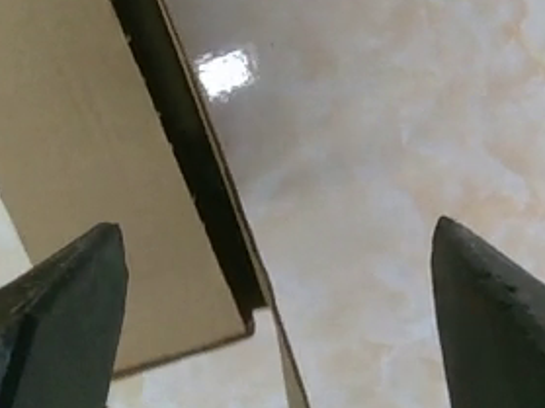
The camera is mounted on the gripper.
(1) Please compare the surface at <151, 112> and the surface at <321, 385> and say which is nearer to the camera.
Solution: the surface at <151, 112>
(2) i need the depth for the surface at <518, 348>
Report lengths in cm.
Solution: about 9.7 centimeters
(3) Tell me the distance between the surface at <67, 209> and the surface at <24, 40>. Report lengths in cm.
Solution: about 4.8 centimeters
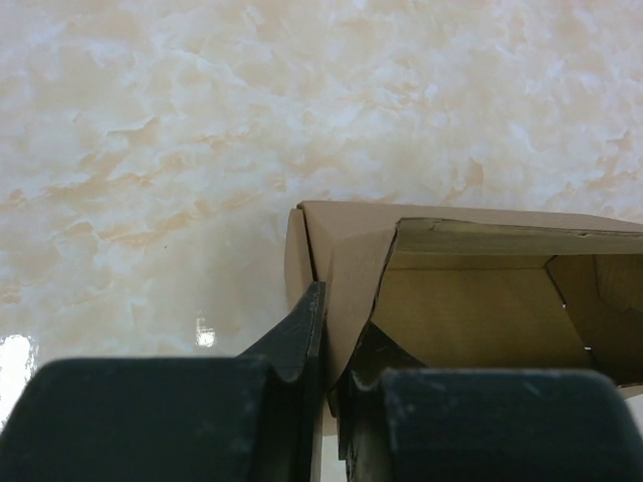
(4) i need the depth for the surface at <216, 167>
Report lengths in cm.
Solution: about 22.9 centimeters
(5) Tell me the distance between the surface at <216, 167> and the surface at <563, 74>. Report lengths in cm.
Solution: about 27.6 centimeters
